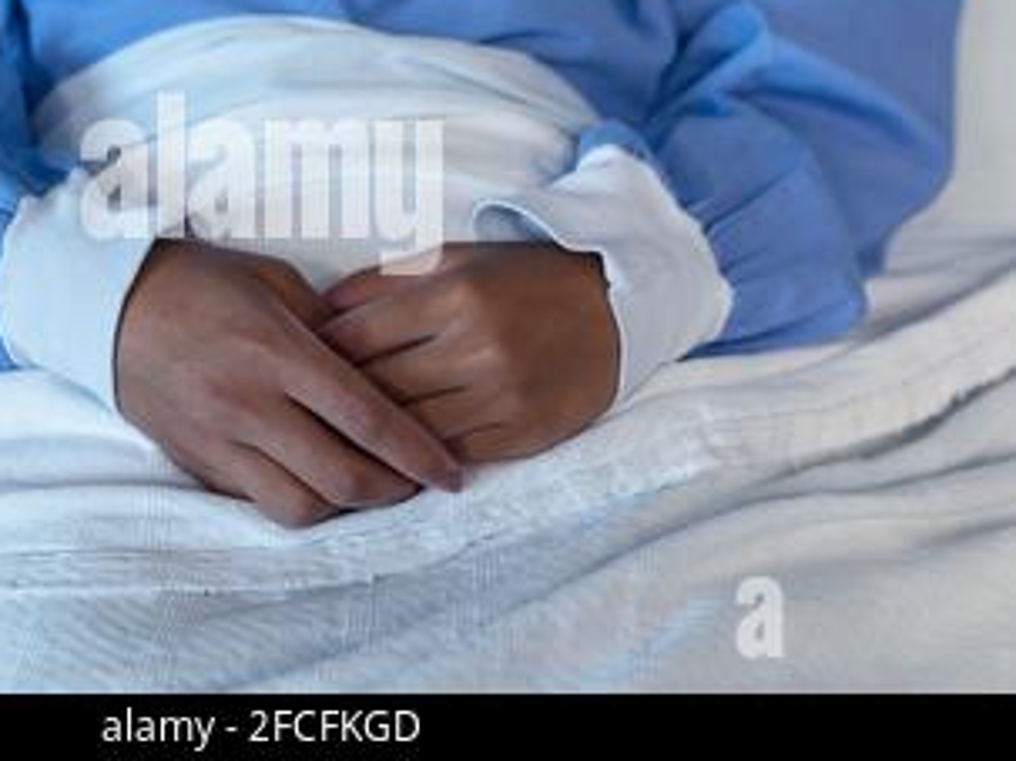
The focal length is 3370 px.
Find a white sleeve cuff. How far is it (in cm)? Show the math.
Location: (632, 256)
Opposite edges: (561, 179), (705, 343)
Span in pixels = √((705 − 561)² + (343 − 179)²) = 218 px
Real span ≈ 8.5 cm
Distance = focal length × real span / span in pixels = 3370 × 8.5 / 218 = 131.4 cm
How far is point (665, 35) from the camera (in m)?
1.444
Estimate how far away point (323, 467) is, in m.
1.261
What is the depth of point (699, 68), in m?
1.457
